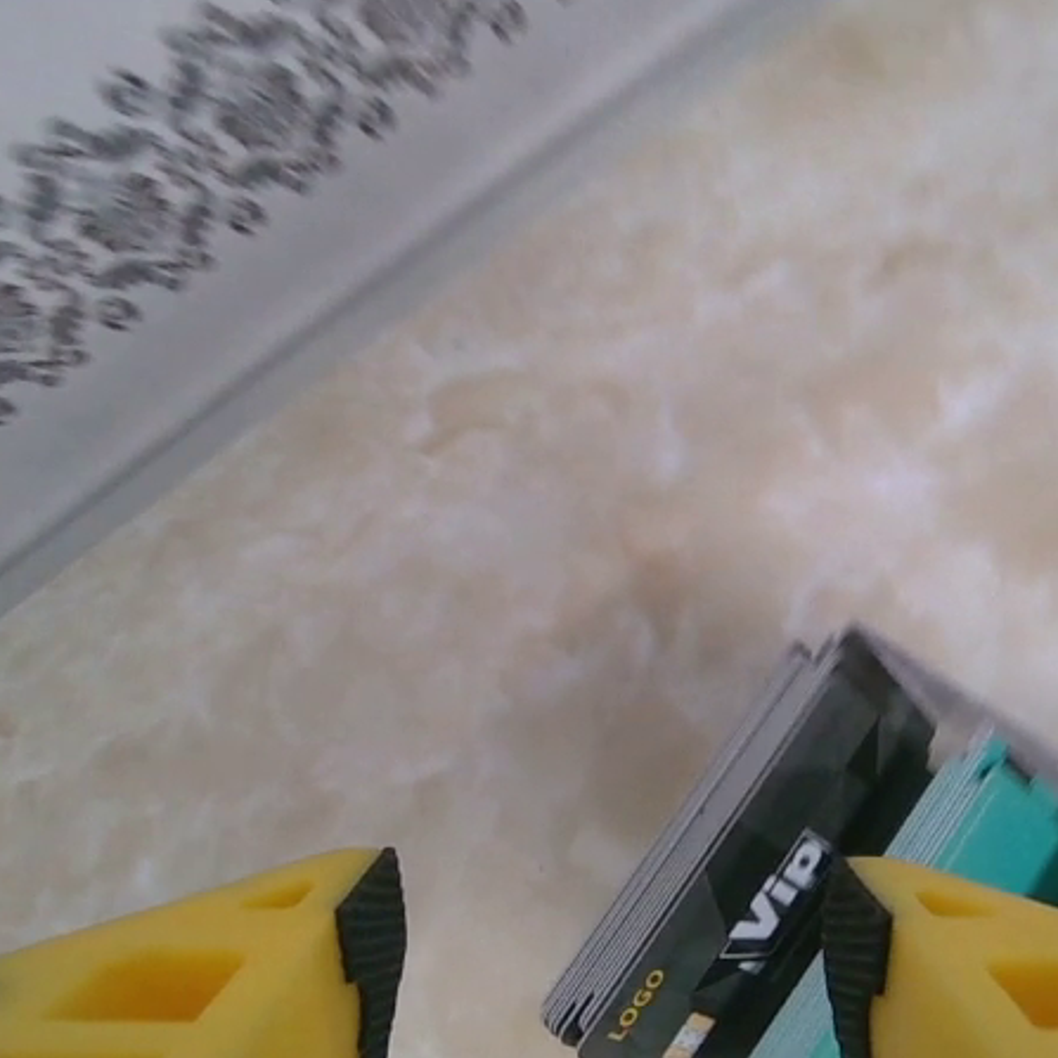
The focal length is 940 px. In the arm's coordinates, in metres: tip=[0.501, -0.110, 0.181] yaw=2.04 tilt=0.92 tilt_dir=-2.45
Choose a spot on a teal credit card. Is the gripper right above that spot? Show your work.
Teal credit card: pixel (988, 824)
Spot straight below the gripper: (760, 944)
Error right in the image ≈ 0.045 m
Error up in the image ≈ 0.020 m
Image right, in the arm's axes = (cos(yaw), sin(yaw)) = (cos(2.04), sin(2.04)) = (-0.452, 0.892)
Image up, in the arm's axes = (-sin(yaw), cos(yaw)) = (-0.892, -0.452)
Move = error right * image right + error up * image up = 0.045 * (-0.452, 0.892) + 0.020 * (-0.892, -0.452) = (-0.038, 0.031) m
Goal = tip + move = (0.501, -0.110) + (-0.038, 0.031) = (0.463, -0.079) m
Length of the move = sqrt((-0.038)^2 + 0.031^2) = 0.049 m
Lined up (within 0.02 m)? 0.049 >= 0.02, so no
